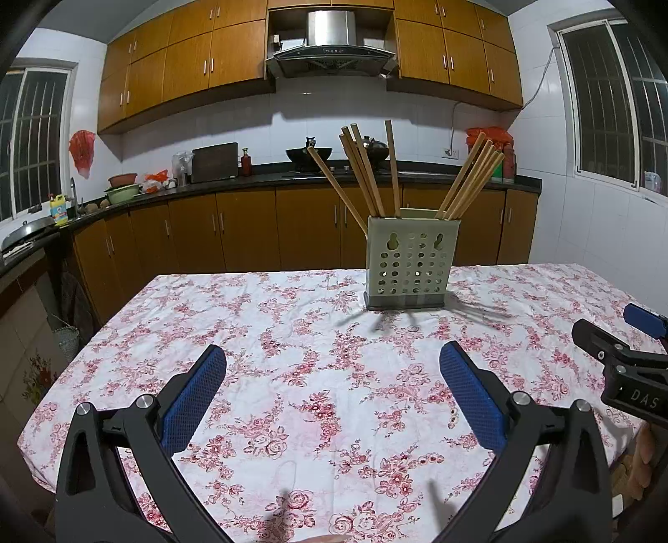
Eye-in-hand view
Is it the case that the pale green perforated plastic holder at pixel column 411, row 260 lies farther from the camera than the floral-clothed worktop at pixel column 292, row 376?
Yes.

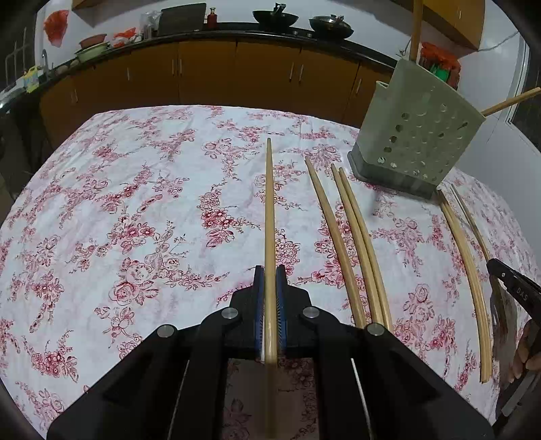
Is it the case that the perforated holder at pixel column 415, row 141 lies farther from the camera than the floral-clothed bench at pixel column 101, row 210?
Yes.

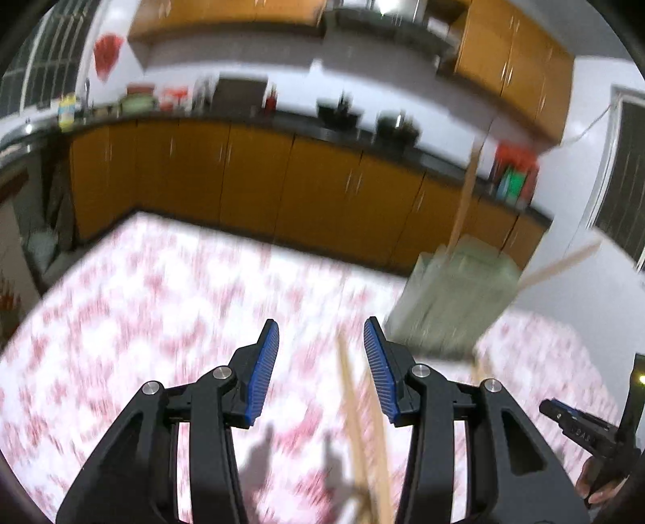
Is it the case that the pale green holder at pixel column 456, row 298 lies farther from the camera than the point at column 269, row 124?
No.

